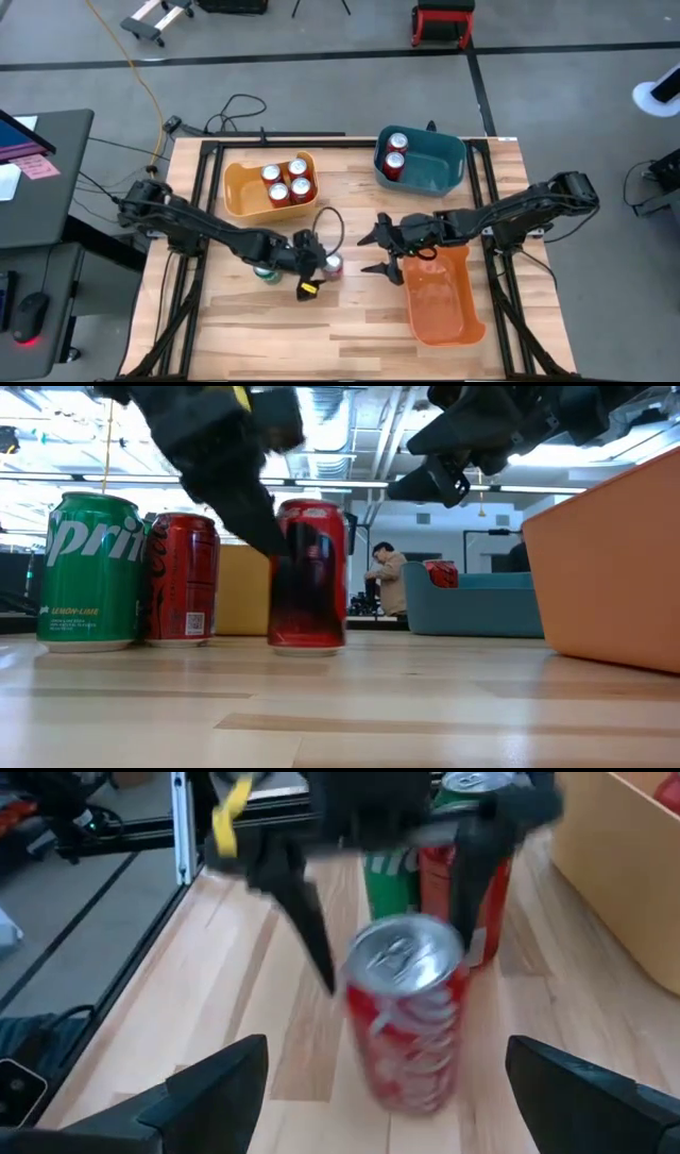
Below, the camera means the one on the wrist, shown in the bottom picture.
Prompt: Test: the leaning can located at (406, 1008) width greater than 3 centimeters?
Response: Yes

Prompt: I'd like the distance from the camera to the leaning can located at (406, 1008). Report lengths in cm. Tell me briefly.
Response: Maybe 17.8 centimeters.

